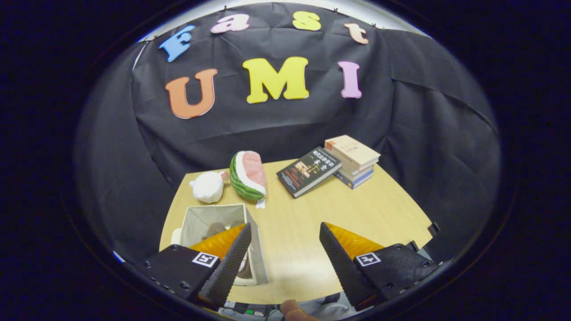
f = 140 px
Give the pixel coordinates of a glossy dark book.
(309, 171)
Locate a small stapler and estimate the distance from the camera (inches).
There isn't a small stapler in this view.
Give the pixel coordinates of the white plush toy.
(207, 186)
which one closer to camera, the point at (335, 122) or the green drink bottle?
I can't find the green drink bottle in this picture.
